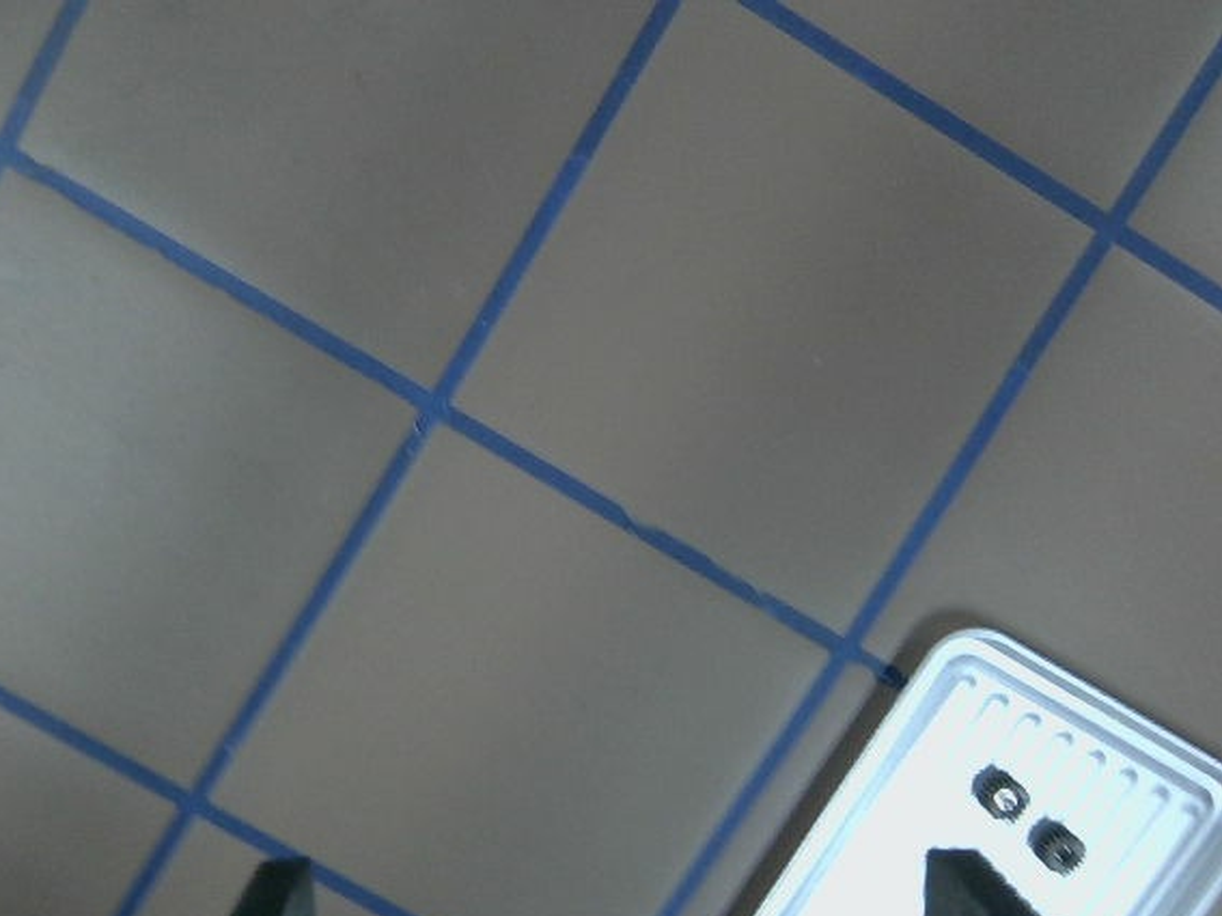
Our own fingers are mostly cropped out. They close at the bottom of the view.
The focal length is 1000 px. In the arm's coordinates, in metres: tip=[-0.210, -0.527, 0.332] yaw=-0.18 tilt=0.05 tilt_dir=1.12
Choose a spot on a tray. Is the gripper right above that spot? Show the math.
Tray: pixel (880, 908)
Where the gripper would land: (557, 589)
Error right in the image ≈ 0.161 m
Error up in the image ≈ -0.170 m
Image right, in the arm's axes = (cos(yaw), sin(yaw)) = (cos(-0.18), sin(-0.18)) = (0.984, -0.179)
Image up, in the arm's axes = (-sin(yaw), cos(yaw)) = (0.179, 0.984)
Move = error right * image right + error up * image up = 0.161 * (0.984, -0.179) + (-0.170) * (0.179, 0.984) = (0.128, -0.196) m
New position = tip + move = (-0.210, -0.527) + (0.128, -0.196) = (-0.082, -0.723) m
Distance to move = sqrt(0.128^2 + (-0.196)^2) = 0.234 m
Lined up (within 0.02 m)? 0.234 >= 0.02, so no
